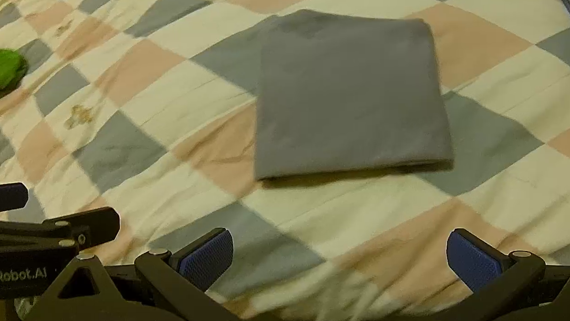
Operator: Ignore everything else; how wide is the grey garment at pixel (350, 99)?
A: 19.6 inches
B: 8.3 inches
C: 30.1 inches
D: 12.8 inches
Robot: B
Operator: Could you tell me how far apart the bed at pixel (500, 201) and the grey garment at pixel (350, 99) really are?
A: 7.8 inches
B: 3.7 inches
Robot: A
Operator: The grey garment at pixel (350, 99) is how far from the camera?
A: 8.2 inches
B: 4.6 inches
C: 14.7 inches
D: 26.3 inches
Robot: C
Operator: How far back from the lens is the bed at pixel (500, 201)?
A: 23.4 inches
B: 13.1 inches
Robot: B
